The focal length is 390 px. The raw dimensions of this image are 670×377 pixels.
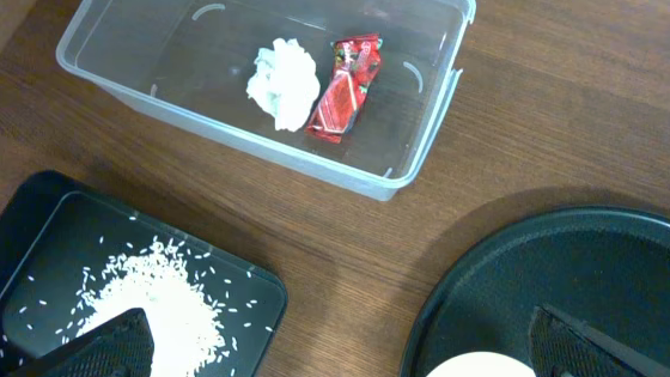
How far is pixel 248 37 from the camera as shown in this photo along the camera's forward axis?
436mm

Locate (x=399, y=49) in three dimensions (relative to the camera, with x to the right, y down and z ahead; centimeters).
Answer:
(6.9, -15.0, 41.7)

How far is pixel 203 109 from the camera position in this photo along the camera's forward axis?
0.415 meters

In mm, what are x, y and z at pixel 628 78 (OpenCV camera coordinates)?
(312, -117, 402)

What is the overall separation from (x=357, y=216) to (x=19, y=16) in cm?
46.2

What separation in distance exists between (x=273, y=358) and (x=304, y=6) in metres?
0.359

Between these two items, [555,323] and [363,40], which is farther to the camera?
[363,40]

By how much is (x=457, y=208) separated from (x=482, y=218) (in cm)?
2.5

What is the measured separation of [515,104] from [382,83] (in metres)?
0.140

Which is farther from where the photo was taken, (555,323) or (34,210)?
(34,210)

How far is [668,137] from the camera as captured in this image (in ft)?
1.253

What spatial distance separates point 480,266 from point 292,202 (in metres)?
0.186

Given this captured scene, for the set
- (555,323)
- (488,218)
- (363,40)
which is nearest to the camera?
(555,323)

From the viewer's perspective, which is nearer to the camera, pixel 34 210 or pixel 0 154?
pixel 34 210

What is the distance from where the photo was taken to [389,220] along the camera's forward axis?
0.372m

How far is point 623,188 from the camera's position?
0.370m

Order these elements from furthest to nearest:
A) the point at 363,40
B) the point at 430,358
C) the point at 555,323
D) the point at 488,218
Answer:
the point at 363,40 > the point at 488,218 > the point at 430,358 > the point at 555,323

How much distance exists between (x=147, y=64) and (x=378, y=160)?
269mm

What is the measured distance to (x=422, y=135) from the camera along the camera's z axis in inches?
12.14

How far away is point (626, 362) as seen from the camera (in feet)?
0.211

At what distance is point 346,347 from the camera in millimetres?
342

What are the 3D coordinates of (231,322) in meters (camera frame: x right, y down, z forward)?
(-0.093, 0.121, 0.350)

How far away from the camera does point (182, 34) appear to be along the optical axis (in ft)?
1.451
